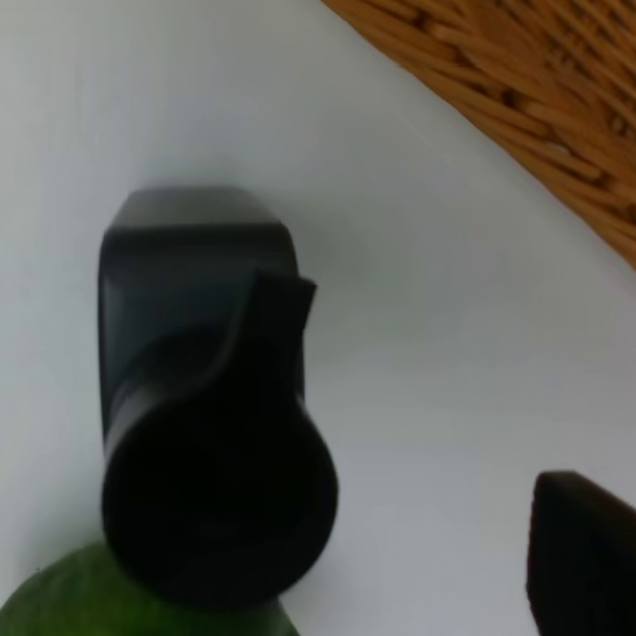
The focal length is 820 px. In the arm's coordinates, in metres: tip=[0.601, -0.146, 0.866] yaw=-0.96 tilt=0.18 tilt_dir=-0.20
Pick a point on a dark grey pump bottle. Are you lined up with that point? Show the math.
Dark grey pump bottle: at (219, 488)
Spot straight below the gripper: (241, 505)
Error right in the picture ≈ -0.004 m
Error up in the picture ≈ 0.004 m
Picture right, in the arm's axes = (cos(yaw), sin(yaw)) = (cos(-0.96), sin(-0.96)) = (0.574, -0.819)
Picture up, in the arm's axes = (-sin(yaw), cos(yaw)) = (0.819, 0.574)
Move = error right * picture right + error up * picture up = -0.004 * (0.574, -0.819) + 0.004 * (0.819, 0.574) = (0.001, 0.006) m
Target = tip + move = (0.601, -0.146) + (0.001, 0.006) = (0.602, -0.140) m
Distance to move = sqrt(0.001^2 + 0.006^2) = 0.006 m
Lined up (within 0.02 m)? 0.006 < 0.02, so yes
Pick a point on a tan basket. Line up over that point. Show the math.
Tan basket: at (581, 118)
Spot straight below the gripper: (241, 505)
Error right in the picture ≈ 0.099 m
Error up in the picture ≈ 0.053 m
Picture right, in the arm's axes = (cos(yaw), sin(yaw)) = (cos(-0.96), sin(-0.96)) = (0.574, -0.819)
Picture up, in the arm's axes = (-sin(yaw), cos(yaw)) = (0.819, 0.574)
Move = error right * picture right + error up * picture up = 0.099 * (0.574, -0.819) + 0.053 * (0.819, 0.574) = (0.100, -0.051) m
Target = tip + move = (0.601, -0.146) + (0.100, -0.051) = (0.701, -0.197) m
Distance to move = sqrt(0.100^2 + (-0.051)^2) = 0.112 m
Lined up already (within 0.02 m)? 0.112 >= 0.02, so no
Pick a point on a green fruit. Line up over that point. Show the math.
Green fruit: at (82, 595)
Spot straight below the gripper: (241, 505)
Error right in the picture ≈ -0.028 m
Error up in the picture ≈ -0.071 m
Picture right, in the arm's axes = (cos(yaw), sin(yaw)) = (cos(-0.96), sin(-0.96)) = (0.574, -0.819)
Picture up, in the arm's axes = (-sin(yaw), cos(yaw)) = (0.819, 0.574)
Move = error right * picture right + error up * picture up = -0.028 * (0.574, -0.819) + (-0.071) * (0.819, 0.574) = (-0.074, -0.018) m
Target = tip + move = (0.601, -0.146) + (-0.074, -0.018) = (0.527, -0.164) m
Distance to move = sqrt((-0.074)^2 + (-0.018)^2) = 0.076 m
Lined up already (within 0.02 m)? 0.076 >= 0.02, so no
